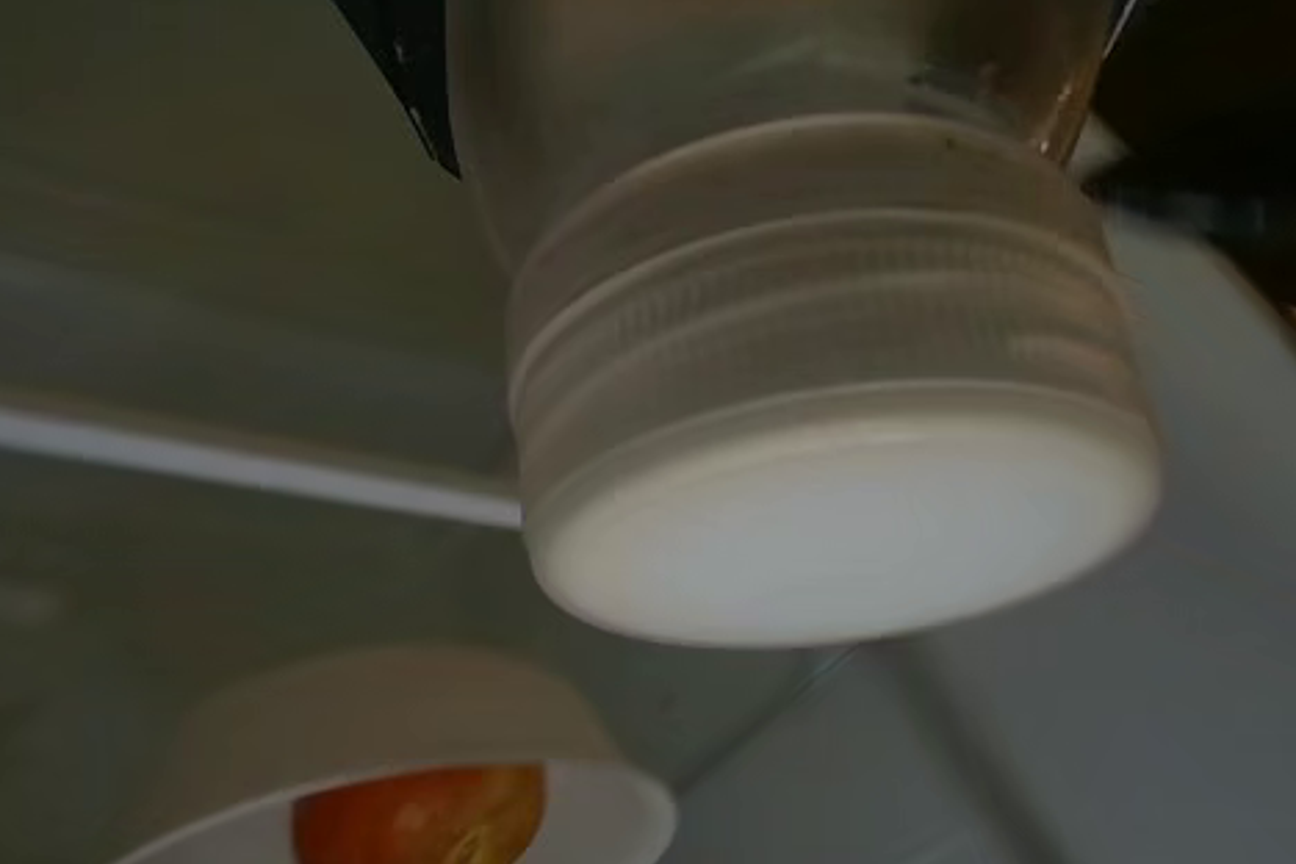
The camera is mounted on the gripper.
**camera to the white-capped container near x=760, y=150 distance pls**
0.062 meters

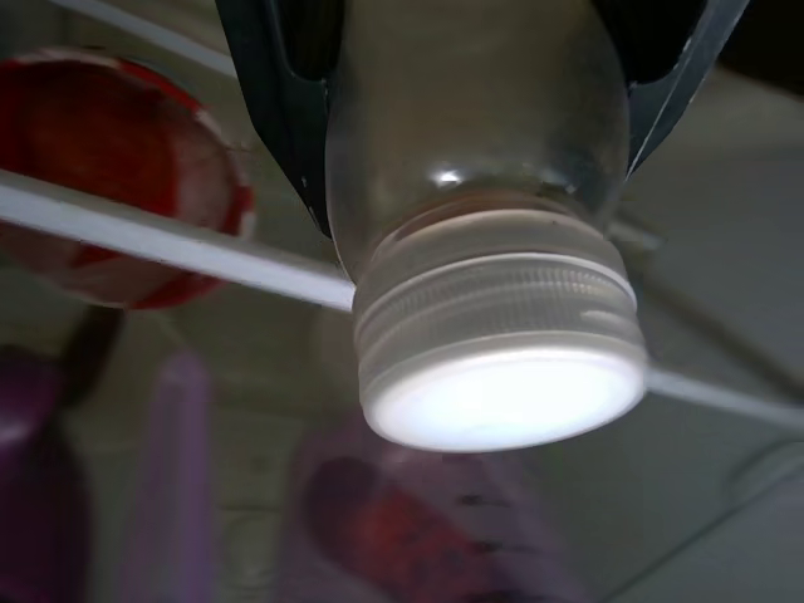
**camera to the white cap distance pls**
0.055 meters

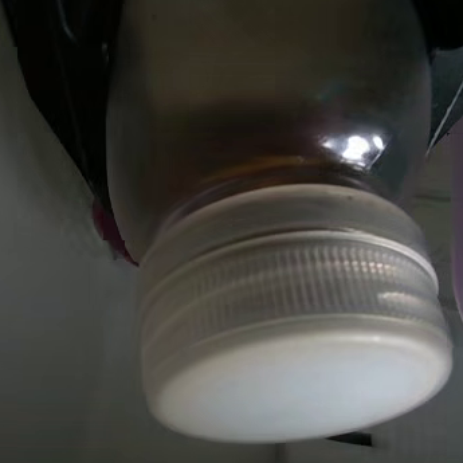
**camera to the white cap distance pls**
0.057 meters

